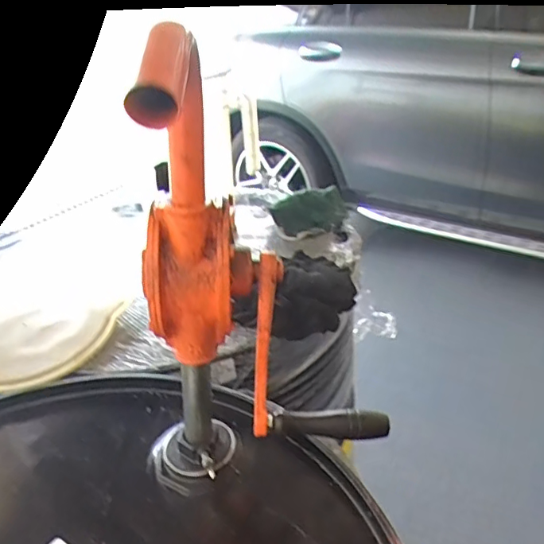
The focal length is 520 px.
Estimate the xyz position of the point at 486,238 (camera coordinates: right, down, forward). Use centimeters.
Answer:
(107.1, -16.9, 261.9)

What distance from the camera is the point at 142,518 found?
1.465 feet

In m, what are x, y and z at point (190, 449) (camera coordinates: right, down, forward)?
(-0.074, 0.161, 0.475)

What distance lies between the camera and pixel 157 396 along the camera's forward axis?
58.3cm

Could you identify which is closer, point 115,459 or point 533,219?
point 115,459

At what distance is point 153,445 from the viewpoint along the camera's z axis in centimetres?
51.7

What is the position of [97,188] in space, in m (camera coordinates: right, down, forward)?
(-0.550, -0.264, 1.651)

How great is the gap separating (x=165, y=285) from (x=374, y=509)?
246mm

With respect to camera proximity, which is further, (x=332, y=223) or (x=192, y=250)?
(x=332, y=223)

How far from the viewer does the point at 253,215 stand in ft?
3.225

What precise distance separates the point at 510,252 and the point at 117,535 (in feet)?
8.465

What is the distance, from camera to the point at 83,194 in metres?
1.675

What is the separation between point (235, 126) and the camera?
34.68 inches

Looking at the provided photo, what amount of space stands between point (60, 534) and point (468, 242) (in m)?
2.536

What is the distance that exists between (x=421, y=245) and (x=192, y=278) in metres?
2.622

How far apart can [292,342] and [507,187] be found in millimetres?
2155

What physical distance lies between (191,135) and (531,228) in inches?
98.88

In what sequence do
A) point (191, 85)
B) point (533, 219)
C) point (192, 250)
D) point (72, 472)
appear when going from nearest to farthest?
point (191, 85), point (192, 250), point (72, 472), point (533, 219)

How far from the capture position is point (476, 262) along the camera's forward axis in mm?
2749

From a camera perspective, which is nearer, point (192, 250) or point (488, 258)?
point (192, 250)

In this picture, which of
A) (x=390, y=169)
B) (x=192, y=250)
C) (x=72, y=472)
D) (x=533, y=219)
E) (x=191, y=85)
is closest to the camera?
(x=191, y=85)

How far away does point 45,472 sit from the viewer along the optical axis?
1.650 feet

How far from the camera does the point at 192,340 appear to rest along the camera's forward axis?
1.389 feet
